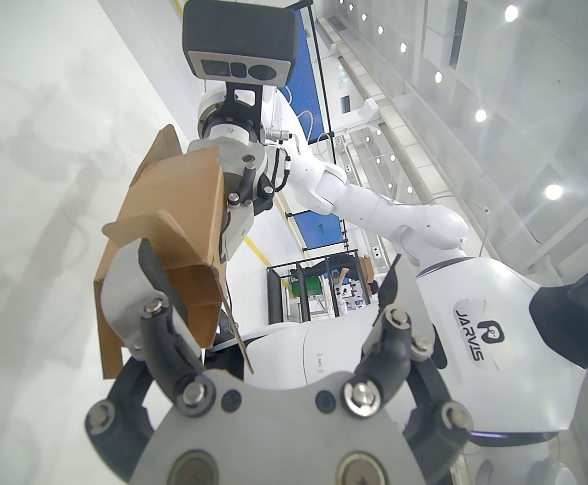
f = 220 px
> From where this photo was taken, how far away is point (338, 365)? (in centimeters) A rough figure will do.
44 centimeters.
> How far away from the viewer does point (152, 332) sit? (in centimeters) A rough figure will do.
7 centimeters.
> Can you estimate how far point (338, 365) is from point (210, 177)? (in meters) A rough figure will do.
0.44 meters.
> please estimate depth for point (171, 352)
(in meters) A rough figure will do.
0.07 meters.
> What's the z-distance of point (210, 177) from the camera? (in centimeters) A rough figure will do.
15 centimeters.
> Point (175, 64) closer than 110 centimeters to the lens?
No.
